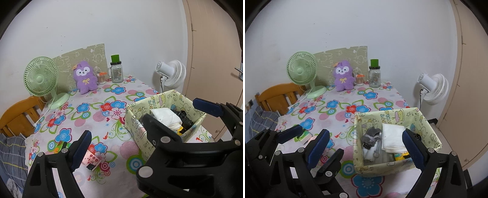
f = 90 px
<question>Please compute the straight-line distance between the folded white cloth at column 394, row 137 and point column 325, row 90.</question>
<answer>~22.8 in.</answer>
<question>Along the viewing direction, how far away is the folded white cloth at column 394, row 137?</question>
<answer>~8.6 in.</answer>
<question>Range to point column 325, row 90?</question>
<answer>~24.9 in.</answer>
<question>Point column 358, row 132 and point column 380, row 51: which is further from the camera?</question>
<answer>Point column 380, row 51.</answer>
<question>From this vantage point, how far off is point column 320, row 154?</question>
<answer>~3.1 in.</answer>
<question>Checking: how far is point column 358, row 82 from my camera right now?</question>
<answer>~25.9 in.</answer>
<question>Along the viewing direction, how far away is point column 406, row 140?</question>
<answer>~3.9 in.</answer>
